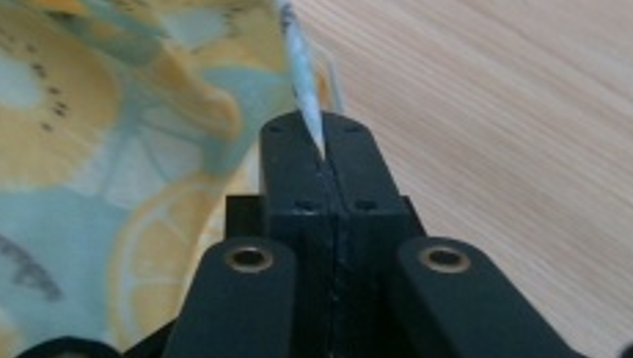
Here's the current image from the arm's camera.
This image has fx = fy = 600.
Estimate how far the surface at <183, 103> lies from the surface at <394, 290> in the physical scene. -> 11.9cm
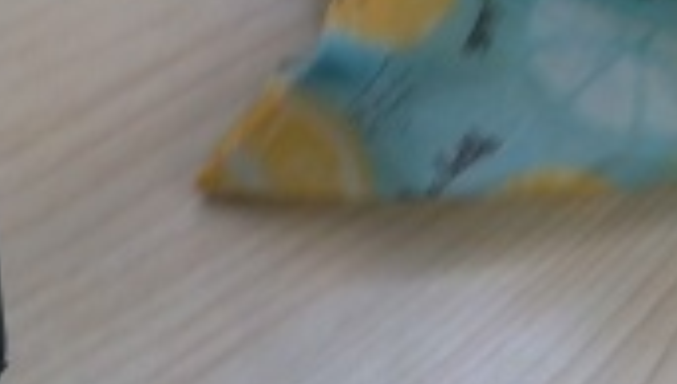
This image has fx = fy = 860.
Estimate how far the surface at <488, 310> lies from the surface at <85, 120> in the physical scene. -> 10.6cm
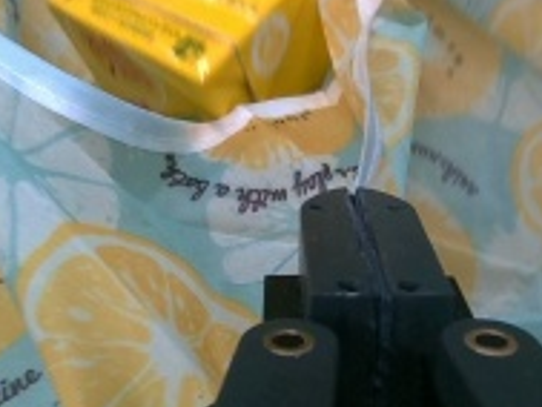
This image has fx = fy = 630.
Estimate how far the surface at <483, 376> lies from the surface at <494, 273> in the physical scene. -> 14.5cm
